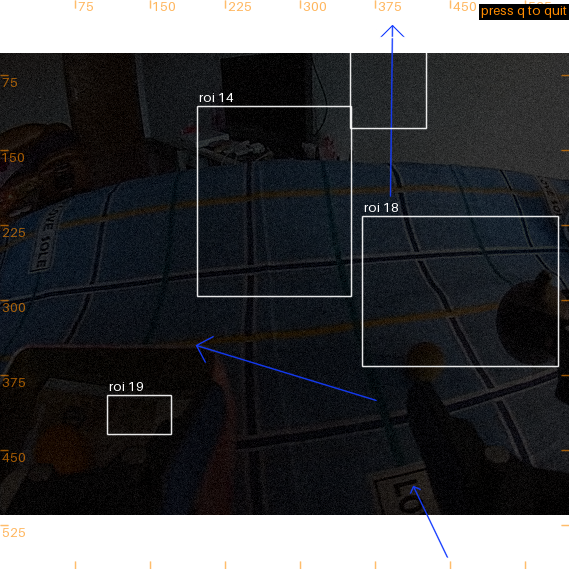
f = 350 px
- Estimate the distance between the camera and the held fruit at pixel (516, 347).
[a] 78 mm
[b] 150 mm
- b
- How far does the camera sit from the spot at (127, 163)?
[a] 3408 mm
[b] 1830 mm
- a
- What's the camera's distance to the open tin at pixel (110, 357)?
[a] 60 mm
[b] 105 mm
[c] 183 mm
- c
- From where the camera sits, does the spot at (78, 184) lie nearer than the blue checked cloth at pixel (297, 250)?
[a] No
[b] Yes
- a
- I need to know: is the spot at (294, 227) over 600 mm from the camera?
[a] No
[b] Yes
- a
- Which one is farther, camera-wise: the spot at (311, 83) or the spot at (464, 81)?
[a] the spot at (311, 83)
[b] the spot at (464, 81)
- a
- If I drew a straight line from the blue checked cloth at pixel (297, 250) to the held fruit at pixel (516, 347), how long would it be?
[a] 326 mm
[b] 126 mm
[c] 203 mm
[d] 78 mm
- c
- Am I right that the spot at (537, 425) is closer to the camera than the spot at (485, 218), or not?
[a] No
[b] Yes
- b
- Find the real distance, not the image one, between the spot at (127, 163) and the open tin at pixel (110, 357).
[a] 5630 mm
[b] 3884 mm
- b
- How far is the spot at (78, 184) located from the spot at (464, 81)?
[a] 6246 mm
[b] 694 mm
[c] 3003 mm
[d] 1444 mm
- c
